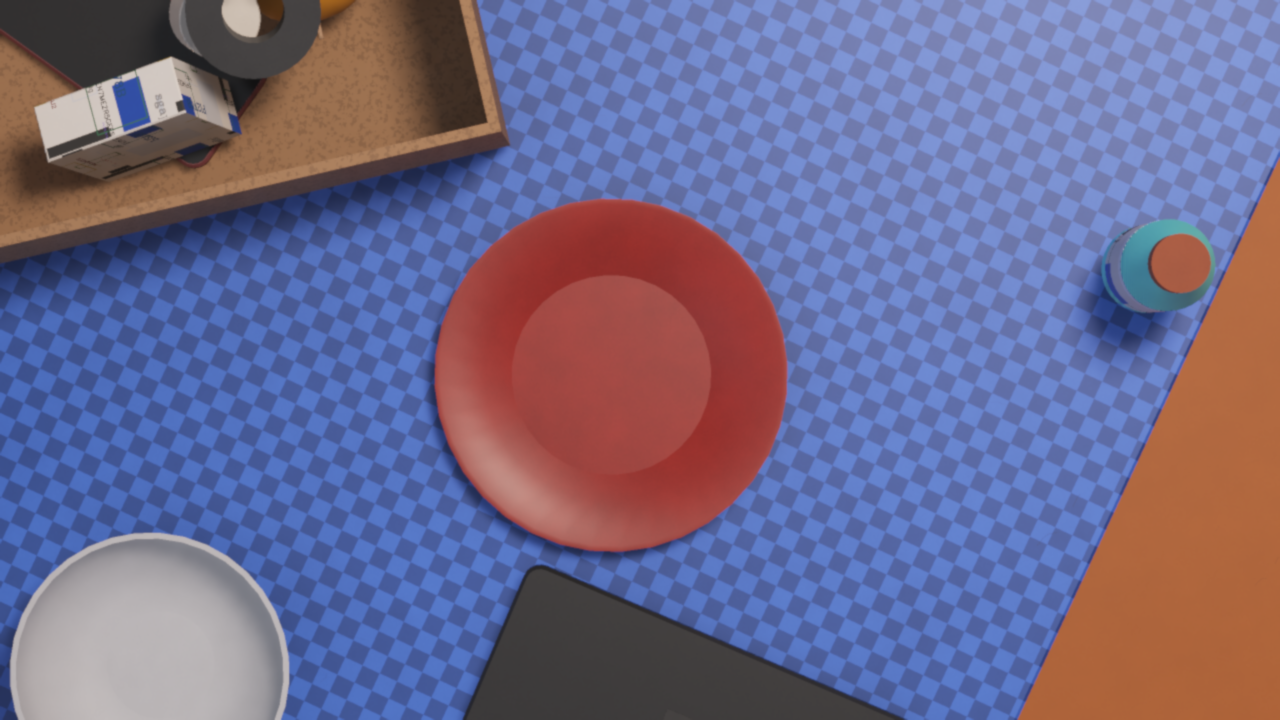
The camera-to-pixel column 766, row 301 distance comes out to one hundred eighty-one centimetres.
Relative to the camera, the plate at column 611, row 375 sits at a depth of one hundred eighty-two centimetres.
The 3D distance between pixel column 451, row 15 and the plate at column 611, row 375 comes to twenty-one centimetres.
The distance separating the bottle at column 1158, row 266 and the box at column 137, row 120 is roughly fifty-three centimetres.
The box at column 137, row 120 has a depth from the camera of one hundred seventy-three centimetres.
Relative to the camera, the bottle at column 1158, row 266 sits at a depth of one hundred seventy centimetres.
